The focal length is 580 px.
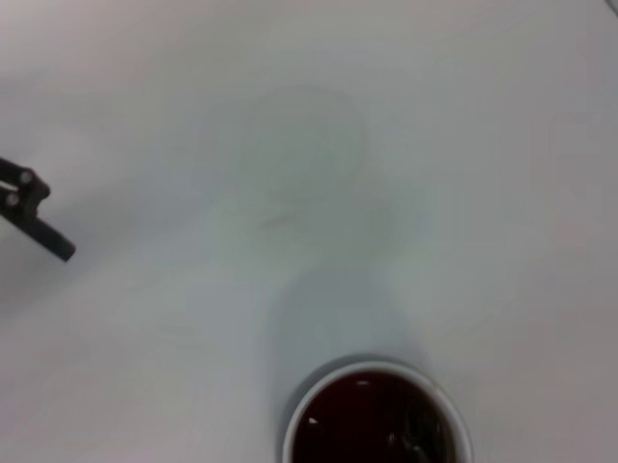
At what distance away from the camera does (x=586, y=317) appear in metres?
0.345

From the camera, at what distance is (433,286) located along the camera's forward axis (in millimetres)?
351

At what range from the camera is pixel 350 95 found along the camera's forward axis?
0.386 metres

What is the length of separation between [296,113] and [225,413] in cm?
19.1

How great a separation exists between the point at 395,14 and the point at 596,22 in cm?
13.6

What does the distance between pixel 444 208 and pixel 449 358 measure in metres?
0.091

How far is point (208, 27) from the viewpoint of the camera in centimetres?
40.1

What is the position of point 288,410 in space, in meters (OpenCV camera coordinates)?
(-0.015, 0.100, 0.330)

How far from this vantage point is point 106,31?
1.315 feet

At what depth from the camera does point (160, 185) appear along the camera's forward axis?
0.369 metres

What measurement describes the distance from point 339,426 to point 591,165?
225 millimetres

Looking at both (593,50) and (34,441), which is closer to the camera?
(34,441)

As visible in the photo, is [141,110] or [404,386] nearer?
[404,386]

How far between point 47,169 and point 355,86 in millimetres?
205

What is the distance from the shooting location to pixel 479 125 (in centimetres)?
38.0

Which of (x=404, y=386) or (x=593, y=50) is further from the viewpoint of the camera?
(x=593, y=50)

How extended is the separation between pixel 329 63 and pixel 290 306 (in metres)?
0.166

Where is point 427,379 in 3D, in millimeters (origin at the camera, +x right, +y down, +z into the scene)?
(62, 82, 328)

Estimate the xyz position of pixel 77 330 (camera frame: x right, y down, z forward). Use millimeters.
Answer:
(-139, 57, 344)

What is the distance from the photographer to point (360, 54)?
0.395 m

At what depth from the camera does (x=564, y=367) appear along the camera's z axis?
0.337 metres
